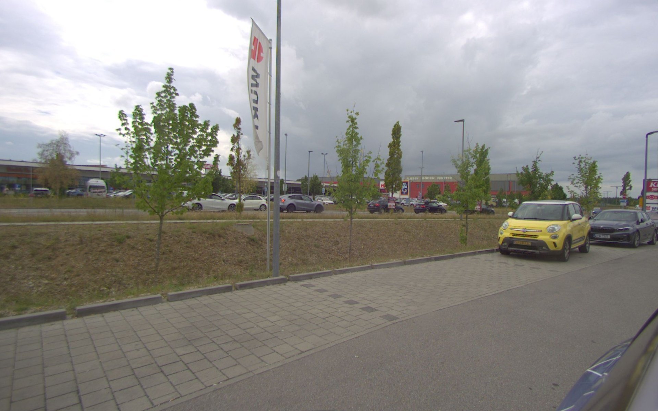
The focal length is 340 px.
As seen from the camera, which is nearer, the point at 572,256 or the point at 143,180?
the point at 143,180

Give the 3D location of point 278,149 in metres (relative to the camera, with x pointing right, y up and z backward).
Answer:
(-0.92, 1.00, -6.75)

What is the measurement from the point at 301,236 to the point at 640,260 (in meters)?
11.2

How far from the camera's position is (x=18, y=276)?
344 inches

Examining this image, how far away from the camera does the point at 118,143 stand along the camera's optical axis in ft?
26.8

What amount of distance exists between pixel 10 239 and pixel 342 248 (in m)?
11.2

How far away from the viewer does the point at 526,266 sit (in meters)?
8.30

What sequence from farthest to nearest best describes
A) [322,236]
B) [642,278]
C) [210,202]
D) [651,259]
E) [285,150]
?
[285,150]
[210,202]
[322,236]
[651,259]
[642,278]

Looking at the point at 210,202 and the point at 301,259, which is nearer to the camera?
the point at 301,259

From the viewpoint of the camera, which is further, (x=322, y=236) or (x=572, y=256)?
(x=322, y=236)

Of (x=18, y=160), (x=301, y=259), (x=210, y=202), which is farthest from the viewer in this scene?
(x=18, y=160)

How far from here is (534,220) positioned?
9738mm

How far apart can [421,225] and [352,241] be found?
6.78m

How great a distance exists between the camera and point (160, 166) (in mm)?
8331

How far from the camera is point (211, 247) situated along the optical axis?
1199cm

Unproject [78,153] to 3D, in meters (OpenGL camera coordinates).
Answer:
(-22.55, 4.25, -31.15)

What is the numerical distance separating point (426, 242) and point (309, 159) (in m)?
27.5

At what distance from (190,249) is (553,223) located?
11.2 meters

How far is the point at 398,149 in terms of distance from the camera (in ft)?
87.2

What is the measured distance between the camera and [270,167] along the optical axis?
1168 centimetres

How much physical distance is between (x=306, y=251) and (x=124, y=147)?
777 cm

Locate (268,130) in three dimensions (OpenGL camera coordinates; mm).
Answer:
(-1933, 2356, -11696)

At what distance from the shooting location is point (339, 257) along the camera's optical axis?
14.5m
